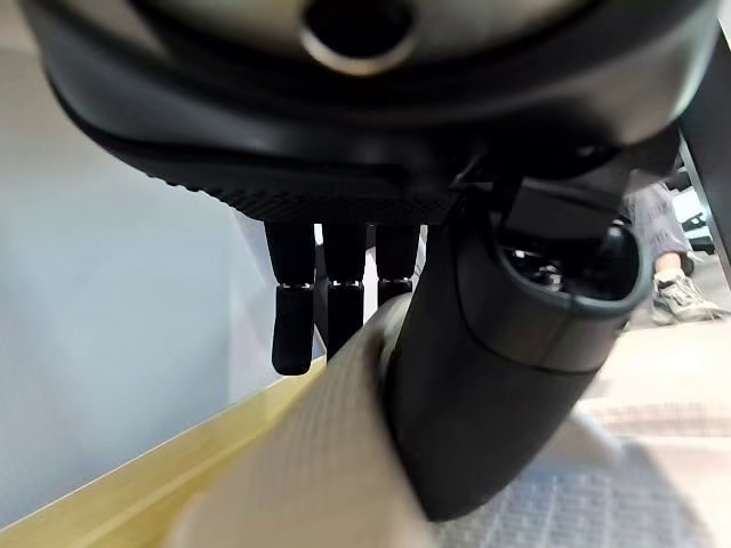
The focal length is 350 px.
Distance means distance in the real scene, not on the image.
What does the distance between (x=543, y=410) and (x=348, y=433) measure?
3.9cm

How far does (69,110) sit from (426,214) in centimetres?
6.6

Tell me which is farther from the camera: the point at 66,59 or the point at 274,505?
the point at 274,505

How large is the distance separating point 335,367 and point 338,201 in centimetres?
4.1

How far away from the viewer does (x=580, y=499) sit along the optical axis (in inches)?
3.95

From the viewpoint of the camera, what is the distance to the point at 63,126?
0.206 meters

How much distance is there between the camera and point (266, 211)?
8.2cm

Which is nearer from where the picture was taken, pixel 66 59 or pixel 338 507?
pixel 66 59

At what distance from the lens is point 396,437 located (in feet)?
0.265

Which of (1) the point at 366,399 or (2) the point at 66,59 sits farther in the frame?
(1) the point at 366,399

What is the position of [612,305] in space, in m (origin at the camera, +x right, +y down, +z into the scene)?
(0.036, 0.003, 0.054)

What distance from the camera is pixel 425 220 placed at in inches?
3.35

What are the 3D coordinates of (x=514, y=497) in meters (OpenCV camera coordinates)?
(0.040, 0.064, 0.105)

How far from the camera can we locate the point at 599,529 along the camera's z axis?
96 mm

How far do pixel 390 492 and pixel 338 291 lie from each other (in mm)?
98

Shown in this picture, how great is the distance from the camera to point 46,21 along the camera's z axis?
39 mm

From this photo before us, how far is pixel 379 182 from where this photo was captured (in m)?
0.057

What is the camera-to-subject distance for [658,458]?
111 millimetres

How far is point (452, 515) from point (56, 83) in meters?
0.116

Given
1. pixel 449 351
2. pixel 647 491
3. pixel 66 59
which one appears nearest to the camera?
pixel 66 59

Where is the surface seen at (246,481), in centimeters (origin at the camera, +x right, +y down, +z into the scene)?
(-3.2, 4.6, 8.2)

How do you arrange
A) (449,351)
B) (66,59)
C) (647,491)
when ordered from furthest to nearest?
(647,491) → (449,351) → (66,59)

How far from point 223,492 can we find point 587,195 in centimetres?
10.1
